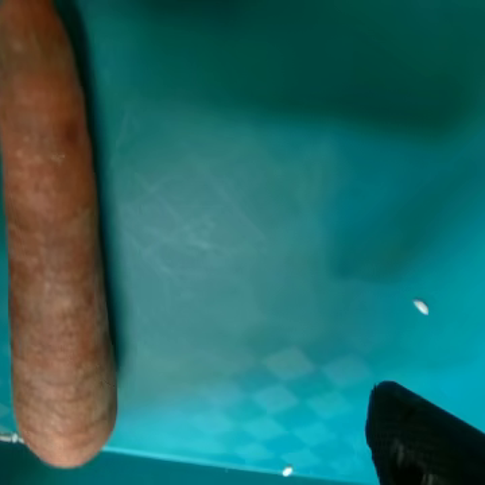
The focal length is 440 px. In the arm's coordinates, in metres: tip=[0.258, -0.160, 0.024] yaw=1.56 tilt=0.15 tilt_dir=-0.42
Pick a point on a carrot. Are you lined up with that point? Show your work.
Carrot: pixel (65, 392)
Spot straight below the gripper: (185, 310)
Error right in the image ≈ -0.028 m
Error up in the image ≈ -0.009 m
Image right, in the arm's axes = (cos(yaw), sin(yaw)) = (cos(1.56), sin(1.56)) = (0.011, 1.000)
Image up, in the arm's axes = (-sin(yaw), cos(yaw)) = (-1.000, 0.011)
Move = error right × image right + error up × image up = -0.028 × (0.011, 1.000) + (-0.009) × (-1.000, 0.011) = (0.009, -0.028) m
Target = tip + move = (0.258, -0.160) + (0.009, -0.028) = (0.267, -0.188) m
Length of the move = √(0.009² + (-0.028)²) = 0.029 m
Lined up (within 0.02 m)? 0.029 ≥ 0.02, so no
